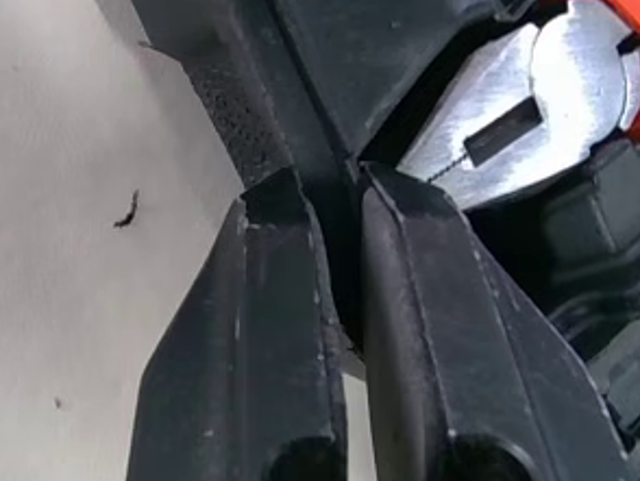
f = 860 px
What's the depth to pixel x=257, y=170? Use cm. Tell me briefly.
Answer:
The estimated depth of pixel x=257, y=170 from the camera is 10.6 cm.
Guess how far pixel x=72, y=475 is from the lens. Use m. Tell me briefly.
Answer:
The distance from the camera to pixel x=72, y=475 is 0.124 m.
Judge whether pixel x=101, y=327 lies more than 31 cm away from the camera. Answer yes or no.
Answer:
no
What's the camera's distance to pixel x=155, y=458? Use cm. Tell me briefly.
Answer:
Relative to the camera, pixel x=155, y=458 sits at a depth of 6.3 cm.
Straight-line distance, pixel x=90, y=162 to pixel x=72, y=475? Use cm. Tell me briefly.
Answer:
Taking depth into account, pixel x=90, y=162 and pixel x=72, y=475 are 4.5 cm apart.
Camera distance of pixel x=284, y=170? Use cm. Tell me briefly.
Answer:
Pixel x=284, y=170 lies at roughly 9.8 cm from the camera.
